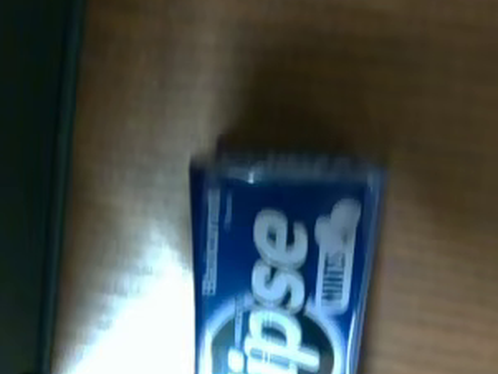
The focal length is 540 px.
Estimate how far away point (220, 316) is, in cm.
10.9
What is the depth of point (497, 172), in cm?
12.4
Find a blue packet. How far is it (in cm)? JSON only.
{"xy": [285, 209], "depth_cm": 10.4}
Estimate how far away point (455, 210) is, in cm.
12.6
